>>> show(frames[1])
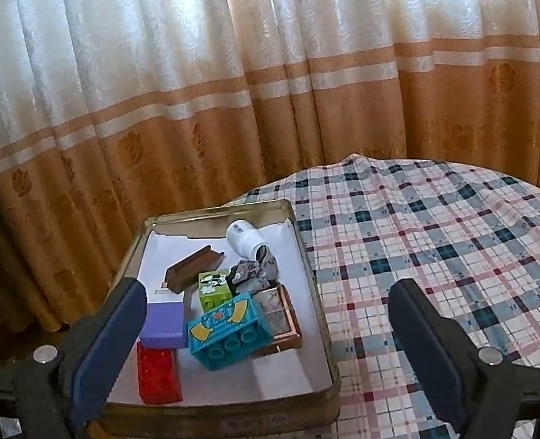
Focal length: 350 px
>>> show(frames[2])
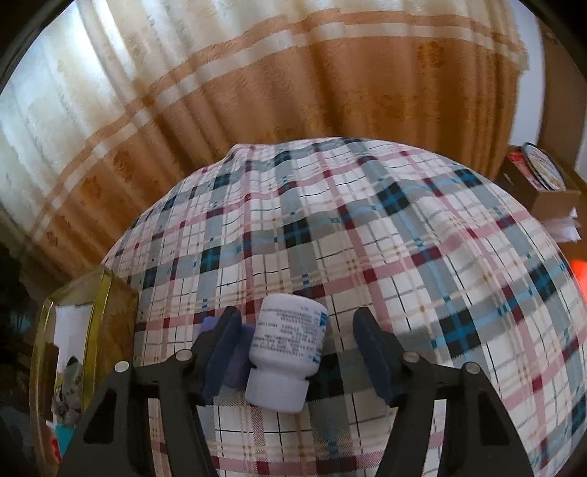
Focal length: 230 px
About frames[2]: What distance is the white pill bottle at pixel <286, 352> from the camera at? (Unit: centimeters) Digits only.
9.2
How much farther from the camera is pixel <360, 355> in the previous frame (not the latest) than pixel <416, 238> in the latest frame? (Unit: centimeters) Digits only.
14.4
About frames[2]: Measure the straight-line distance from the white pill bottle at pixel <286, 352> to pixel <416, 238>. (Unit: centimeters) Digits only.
11.0
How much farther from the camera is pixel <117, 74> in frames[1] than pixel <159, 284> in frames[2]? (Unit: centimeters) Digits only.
51.7
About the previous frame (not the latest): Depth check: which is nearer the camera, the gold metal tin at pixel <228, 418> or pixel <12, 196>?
gold metal tin at pixel <228, 418>
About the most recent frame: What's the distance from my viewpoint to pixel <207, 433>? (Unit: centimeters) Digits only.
10.1
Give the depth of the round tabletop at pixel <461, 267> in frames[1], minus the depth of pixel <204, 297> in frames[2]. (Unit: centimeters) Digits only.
17.1
